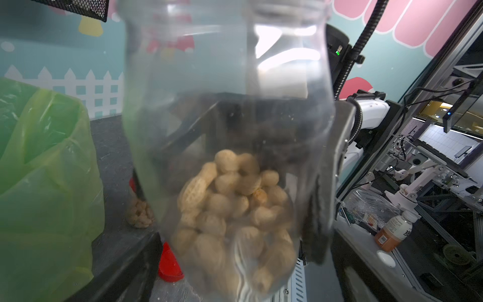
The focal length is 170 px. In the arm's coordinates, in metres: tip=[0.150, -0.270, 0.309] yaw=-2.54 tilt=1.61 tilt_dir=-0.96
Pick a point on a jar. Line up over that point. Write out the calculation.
Jar: at (230, 131)
Going straight down, the gripper lands at: (244, 241)
Offset right in the image ≈ -0.027 m
Offset up in the image ≈ 0.006 m
Image right, in the arm's axes = (cos(yaw), sin(yaw)) = (cos(-2.54), sin(-2.54)) = (-0.824, -0.566)
Image up, in the arm's axes = (-sin(yaw), cos(yaw)) = (0.566, -0.824)
Move = offset right × image right + offset up × image up = -0.027 × (-0.824, -0.566) + 0.006 × (0.566, -0.824) = (0.026, 0.010) m
New position = tip + move = (0.150, -0.270) + (0.026, 0.010) = (0.176, -0.260) m
Length of the move = √(0.026² + 0.010²) = 0.028 m
Lined up to begin with (within 0.02 m)? 0.028 ≥ 0.02, so no
